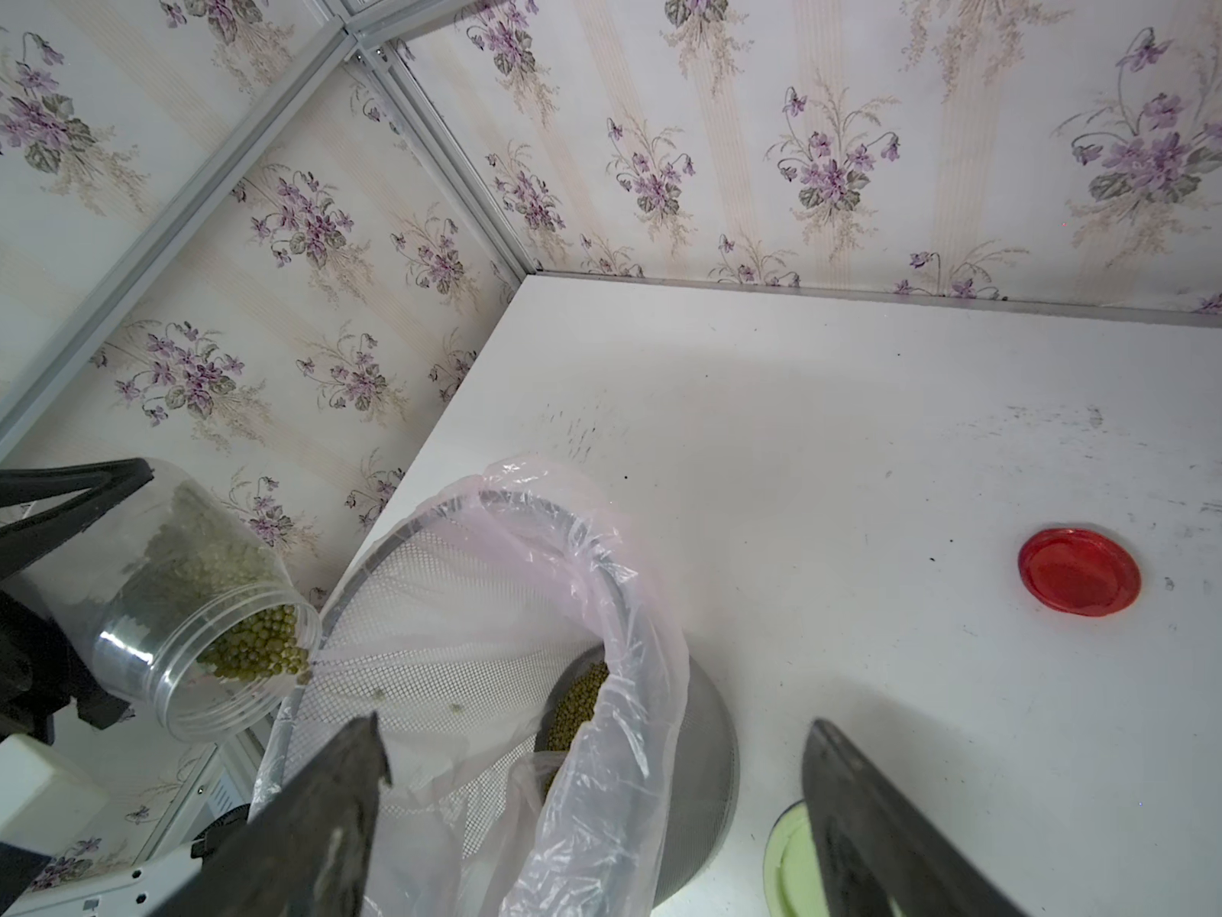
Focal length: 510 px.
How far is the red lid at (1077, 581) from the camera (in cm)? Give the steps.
Real size ≈ 6.2 cm
Edges: (1071, 614), (1088, 529)
Size in pixels = √((1088 − 1071)² + (614 − 529)²) = 87 px
Depth = focal length × real size ÷ size in pixels = 510 × 6.2 ÷ 87 = 36.3 cm
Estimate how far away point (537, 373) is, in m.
0.764
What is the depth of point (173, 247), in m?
0.541
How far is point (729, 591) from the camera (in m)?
0.492
